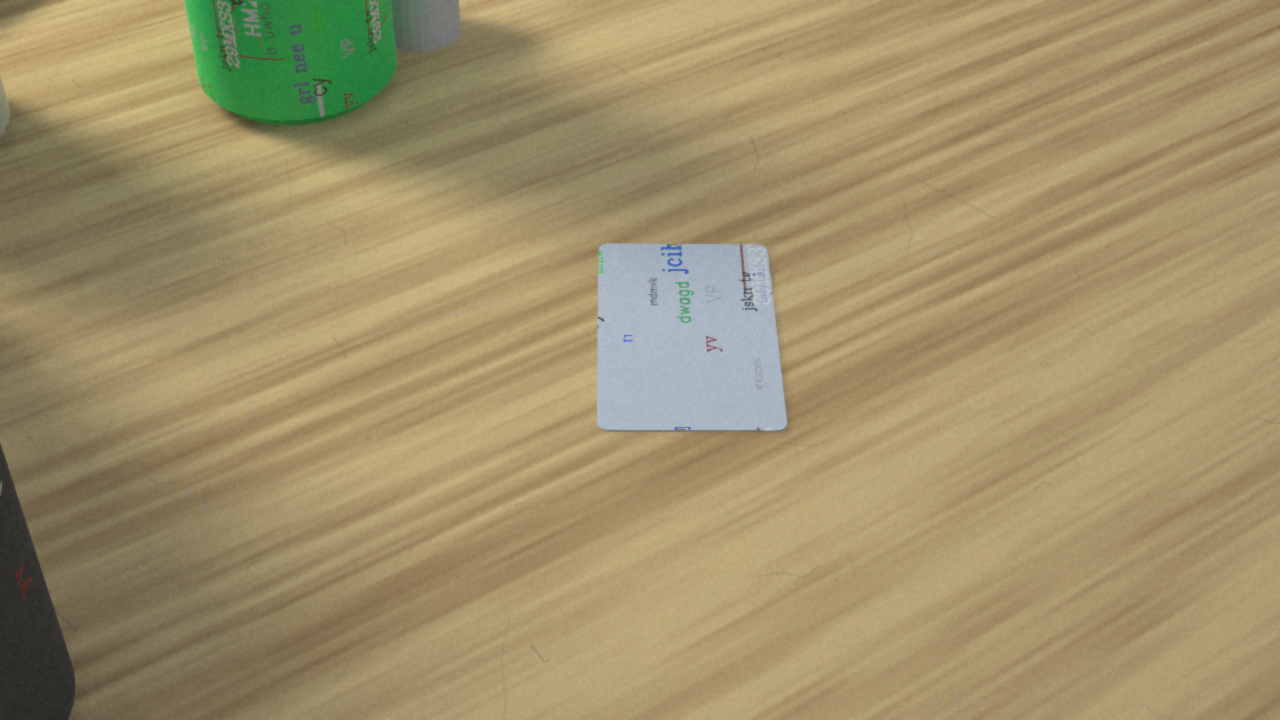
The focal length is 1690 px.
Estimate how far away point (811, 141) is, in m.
0.59
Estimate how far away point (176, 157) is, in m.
0.57
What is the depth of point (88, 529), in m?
0.45
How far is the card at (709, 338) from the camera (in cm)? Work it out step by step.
Real span ≈ 5.4 cm
Endpoints: (598, 338), (777, 338)
Span in pixels = 777 - 598 = 179 px
Depth = focal length · real span / span in pixels = 1690 · 5.4 / 179 = 51.0 cm
